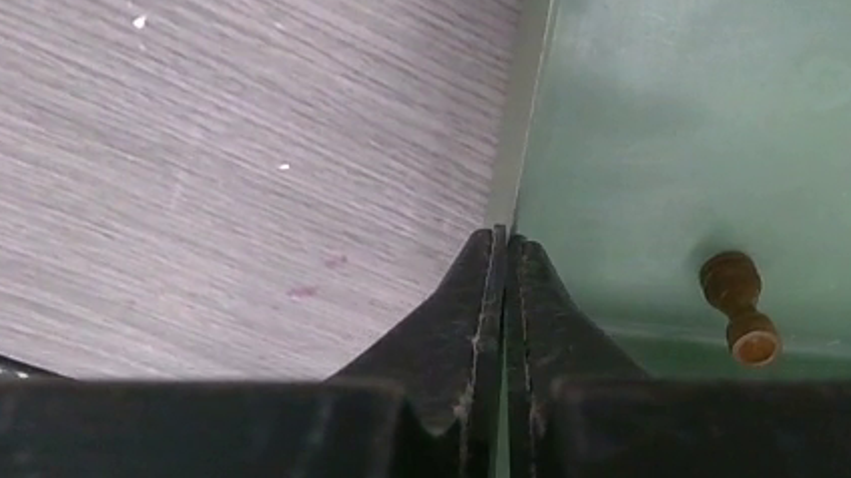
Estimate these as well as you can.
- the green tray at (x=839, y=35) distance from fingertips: 10 cm
